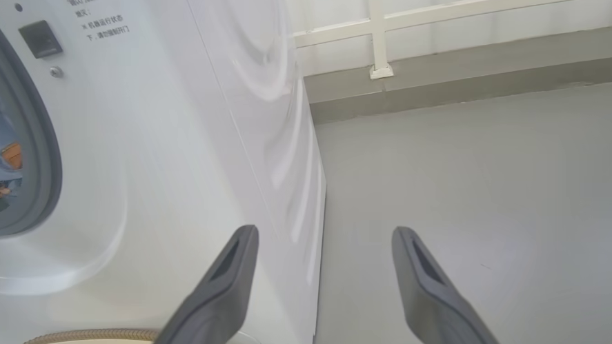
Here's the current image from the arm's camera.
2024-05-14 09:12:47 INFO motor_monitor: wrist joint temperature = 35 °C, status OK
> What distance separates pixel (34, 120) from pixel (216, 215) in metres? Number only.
0.158
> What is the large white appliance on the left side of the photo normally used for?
Washing clothes
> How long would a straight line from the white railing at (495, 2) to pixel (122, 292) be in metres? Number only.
1.005
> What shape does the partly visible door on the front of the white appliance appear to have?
The door appears to be round.
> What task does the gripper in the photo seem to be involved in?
It seems to be involved in a laundry task beside a washing machine.
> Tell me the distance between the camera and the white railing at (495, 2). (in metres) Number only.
0.846
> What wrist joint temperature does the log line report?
35 °C
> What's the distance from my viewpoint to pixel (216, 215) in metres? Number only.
0.284
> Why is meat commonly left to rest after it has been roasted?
Resting helps the meat retain its juices when it is carved.
